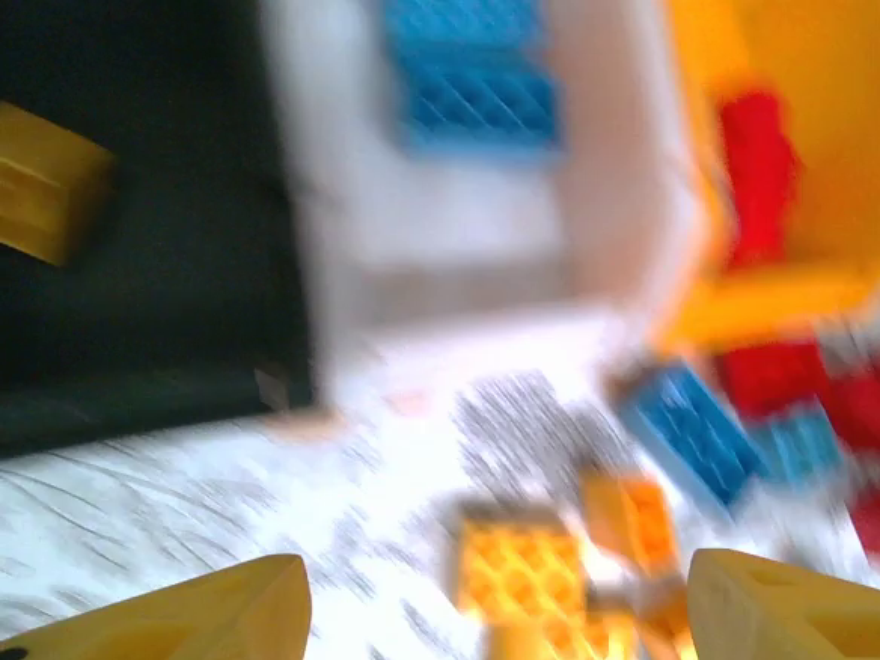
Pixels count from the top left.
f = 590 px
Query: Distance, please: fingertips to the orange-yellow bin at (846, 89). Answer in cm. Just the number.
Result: 26.8
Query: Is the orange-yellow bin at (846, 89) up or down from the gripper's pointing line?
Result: up
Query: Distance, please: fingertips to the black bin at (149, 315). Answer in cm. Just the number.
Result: 17.1
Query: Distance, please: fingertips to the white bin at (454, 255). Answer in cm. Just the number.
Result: 16.6
